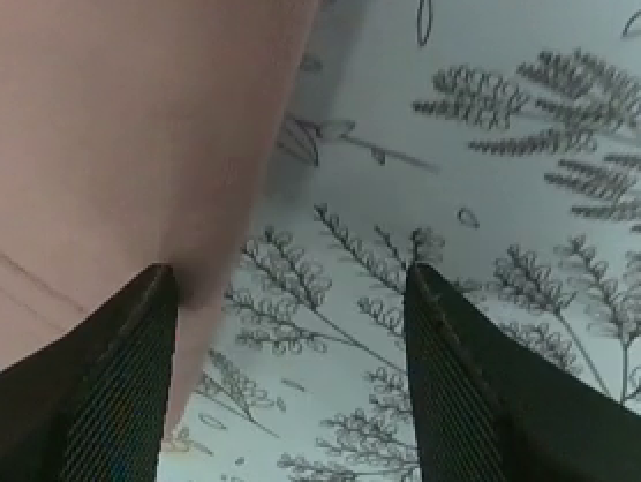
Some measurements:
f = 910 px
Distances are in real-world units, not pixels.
The direct distance between point x=476, y=19 and point x=307, y=344 works out to 3 inches.
In camera coordinates, point x=243, y=254 has a depth of 6 inches.
The real-world distance between point x=243, y=254 and point x=526, y=354 is approximately 3 inches.
In this photo, of point x=84, y=388 and point x=605, y=44, the more distant one is point x=605, y=44.
Relative to the camera, point x=526, y=354 sits at a depth of 4 inches.
By my estimate, point x=21, y=310 is 7 inches from the camera.
In this image, the depth of point x=476, y=19 is roughly 5 inches.
From the viewpoint of this photo, point x=307, y=344 is 7 inches away.
